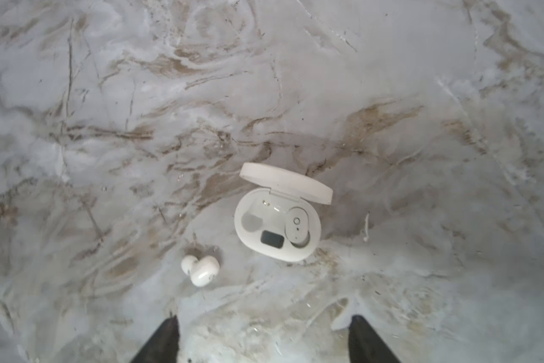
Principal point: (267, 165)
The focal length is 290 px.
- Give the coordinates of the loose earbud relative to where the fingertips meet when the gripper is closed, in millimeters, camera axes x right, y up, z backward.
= (-42, -16, -102)
